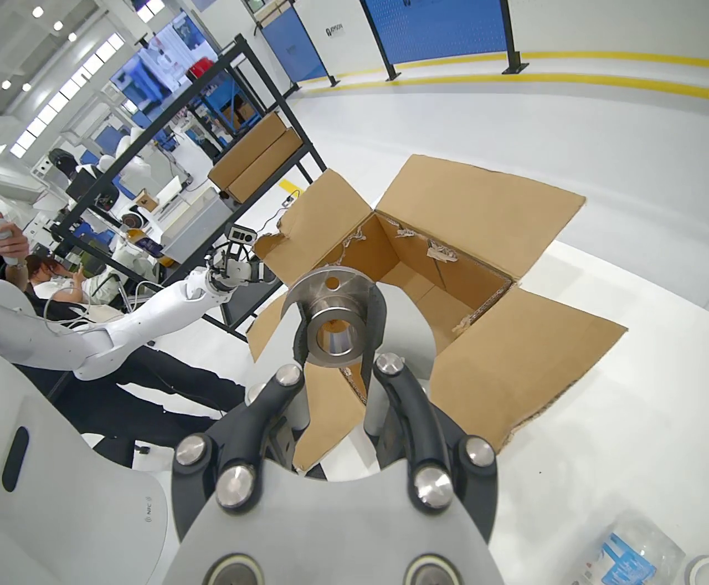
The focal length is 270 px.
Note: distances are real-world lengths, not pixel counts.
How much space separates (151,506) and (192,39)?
5.12m

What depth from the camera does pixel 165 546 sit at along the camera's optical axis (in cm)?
38.9

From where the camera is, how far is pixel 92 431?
0.79m

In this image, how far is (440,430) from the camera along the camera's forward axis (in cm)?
6.9

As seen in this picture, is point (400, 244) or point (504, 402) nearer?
point (504, 402)

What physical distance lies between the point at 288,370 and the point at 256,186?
986 mm

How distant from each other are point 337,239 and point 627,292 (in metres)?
0.47

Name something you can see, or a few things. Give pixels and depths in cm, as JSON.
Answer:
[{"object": "metal flange", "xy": [327, 287], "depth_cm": 12.7}]

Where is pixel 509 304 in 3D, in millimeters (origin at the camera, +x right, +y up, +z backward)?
(181, -14, -298)

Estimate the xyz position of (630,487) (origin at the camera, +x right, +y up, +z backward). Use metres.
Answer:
(0.330, -0.226, -0.281)

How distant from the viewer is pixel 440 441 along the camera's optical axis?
0.217 ft

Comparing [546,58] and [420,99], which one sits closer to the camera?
[546,58]

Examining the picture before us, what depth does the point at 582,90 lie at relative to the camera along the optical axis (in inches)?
55.53

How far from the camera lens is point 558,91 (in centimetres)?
149.9

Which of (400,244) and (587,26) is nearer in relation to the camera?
(400,244)

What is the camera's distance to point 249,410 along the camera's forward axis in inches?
2.95

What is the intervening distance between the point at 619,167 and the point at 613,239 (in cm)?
42.8

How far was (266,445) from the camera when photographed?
70 millimetres
